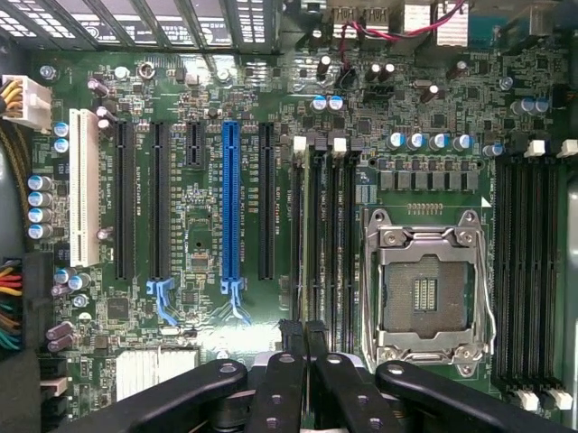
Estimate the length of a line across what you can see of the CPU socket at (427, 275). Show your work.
Physical span ≈ 8.4 cm
Edges: (426, 363), (429, 226)
Span in the image = sqrt((429 - 426)^2 + (363 - 226)^2) = 137 px
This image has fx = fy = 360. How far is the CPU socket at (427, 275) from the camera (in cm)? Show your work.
Distance = focal length * physical span / span in the image = 360 * 8.4 / 137 = 22.1 cm
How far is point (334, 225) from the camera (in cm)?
21.3
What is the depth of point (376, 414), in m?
0.077
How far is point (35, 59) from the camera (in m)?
0.204
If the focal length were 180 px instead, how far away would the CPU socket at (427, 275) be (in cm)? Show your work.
Distance = focal length * physical span / span in the image = 180 * 8.4 / 137 = 11.0 cm
